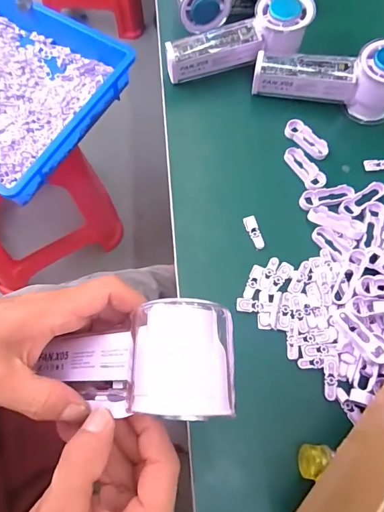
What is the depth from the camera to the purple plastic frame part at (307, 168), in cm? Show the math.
Opposite edges: (288, 148), (320, 188)
True size across the view ≈ 5.2 cm
Apparent size = √((320 - 288)² + (188 - 148)²) = 51 px
Focal length ≈ 390 px
Depth = focal length · true size / apparent size = 390 · 5.2 / 51 = 39.8 cm
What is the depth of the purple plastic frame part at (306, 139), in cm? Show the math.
Opposite edges: (286, 123), (327, 155)
True size across the view ≈ 5.4 cm
Apparent size = √((327 - 286)² + (155 - 123)²) = 52 px
Depth = focal length · true size / apparent size = 390 · 5.4 / 52 = 40.5 cm
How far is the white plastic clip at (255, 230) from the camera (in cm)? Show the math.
Opposite edges: (247, 216), (260, 250)
True size across the view ≈ 3.4 cm
Apparent size = √((260 - 247)² + (250 - 216)²) = 36 px
Depth = focal length · true size / apparent size = 390 · 3.4 / 36 = 36.8 cm
